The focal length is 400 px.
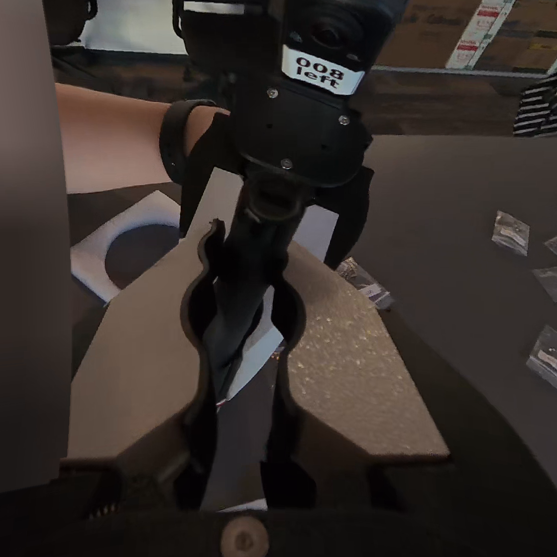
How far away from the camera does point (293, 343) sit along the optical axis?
0.296ft

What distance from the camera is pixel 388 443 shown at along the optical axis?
0.224 ft

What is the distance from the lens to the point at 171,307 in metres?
0.094

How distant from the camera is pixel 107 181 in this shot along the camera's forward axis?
32.2 cm

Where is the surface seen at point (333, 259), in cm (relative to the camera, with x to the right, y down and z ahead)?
(2.5, -1.0, 19.6)

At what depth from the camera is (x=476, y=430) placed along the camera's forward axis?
0.235 feet

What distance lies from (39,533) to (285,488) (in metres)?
0.258

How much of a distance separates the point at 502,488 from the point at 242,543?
0.039 metres

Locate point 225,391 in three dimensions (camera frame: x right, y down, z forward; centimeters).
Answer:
(-2.4, 4.9, 17.7)

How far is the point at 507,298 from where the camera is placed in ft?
1.421

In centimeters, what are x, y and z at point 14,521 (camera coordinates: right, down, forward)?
(-3.7, 3.4, 5.5)

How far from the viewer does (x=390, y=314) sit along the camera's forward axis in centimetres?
9.6

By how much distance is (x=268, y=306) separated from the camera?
18.3 centimetres

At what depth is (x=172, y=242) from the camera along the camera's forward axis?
0.377 m
